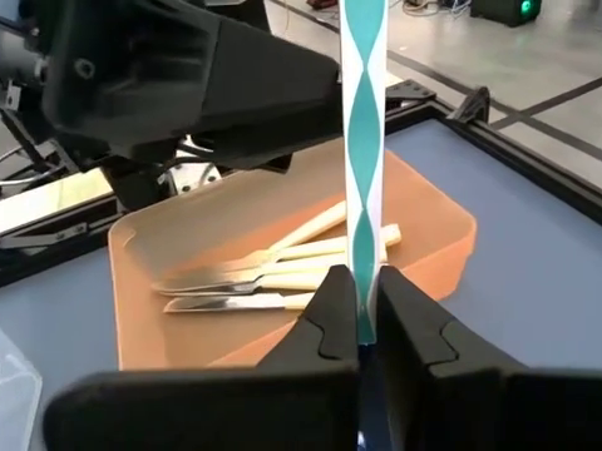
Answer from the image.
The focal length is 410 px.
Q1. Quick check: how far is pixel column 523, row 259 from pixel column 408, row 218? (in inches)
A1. 4.0

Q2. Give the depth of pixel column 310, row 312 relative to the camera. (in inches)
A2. 3.1

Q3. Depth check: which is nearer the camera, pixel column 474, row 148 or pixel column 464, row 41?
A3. pixel column 474, row 148

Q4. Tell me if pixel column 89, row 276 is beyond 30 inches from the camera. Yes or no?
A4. No

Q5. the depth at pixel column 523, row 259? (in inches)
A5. 13.1

